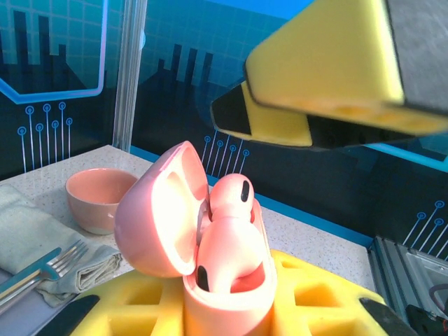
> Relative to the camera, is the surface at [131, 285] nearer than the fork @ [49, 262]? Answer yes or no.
yes
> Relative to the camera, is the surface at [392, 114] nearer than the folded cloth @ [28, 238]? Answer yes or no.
yes
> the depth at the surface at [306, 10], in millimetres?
70 mm
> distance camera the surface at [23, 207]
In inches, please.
16.0 in
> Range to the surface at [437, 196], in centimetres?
58.5 cm
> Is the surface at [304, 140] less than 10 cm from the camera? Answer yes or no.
no
